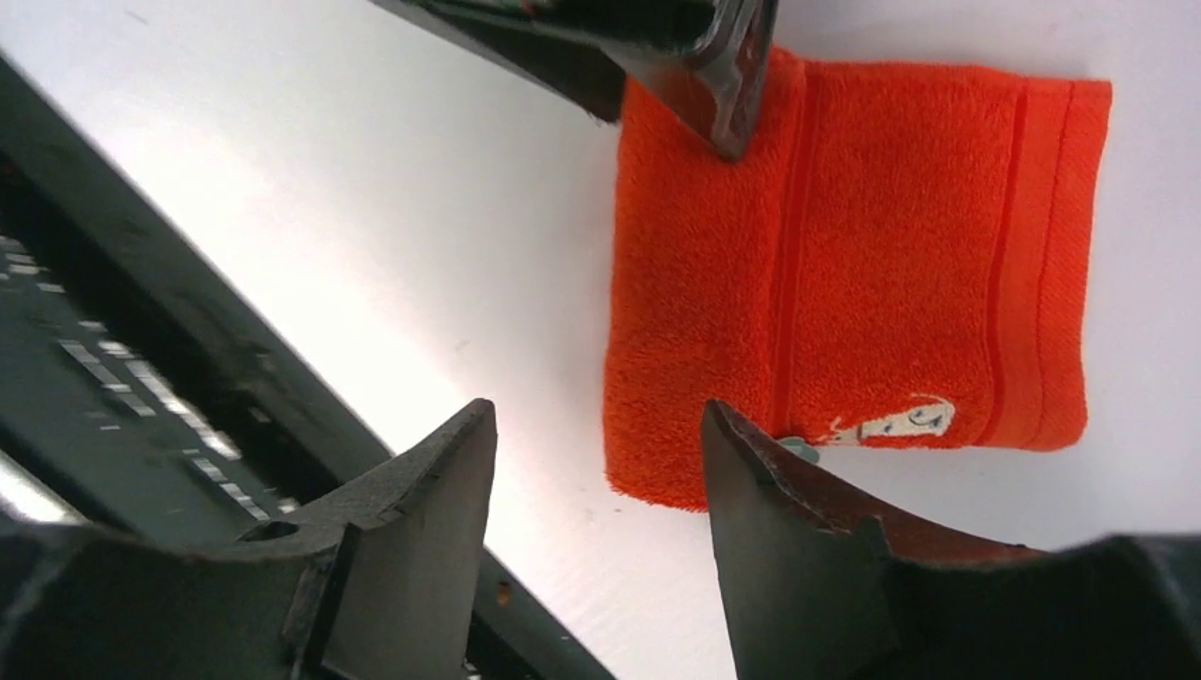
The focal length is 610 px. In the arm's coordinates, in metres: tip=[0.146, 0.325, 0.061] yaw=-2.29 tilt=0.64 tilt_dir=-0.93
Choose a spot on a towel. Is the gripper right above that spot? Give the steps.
Towel: at (853, 268)
Where the gripper would land: (575, 349)
Error right in the picture ≈ 0.085 m
Error up in the picture ≈ 0.027 m
Picture right, in the arm's axes = (cos(yaw), sin(yaw)) = (cos(-2.29), sin(-2.29)) = (-0.659, -0.752)
Picture up, in the arm's axes = (-sin(yaw), cos(yaw)) = (0.752, -0.659)
Move = error right × picture right + error up × picture up = 0.085 × (-0.659, -0.752) + 0.027 × (0.752, -0.659) = (-0.036, -0.082) m
New position = tip + move = (0.146, 0.325) + (-0.036, -0.082) = (0.110, 0.243) m
Distance to move = √((-0.036)² + (-0.082)²) = 0.090 m
Lined up (within 0.02 m)? 0.090 ≥ 0.02, so no
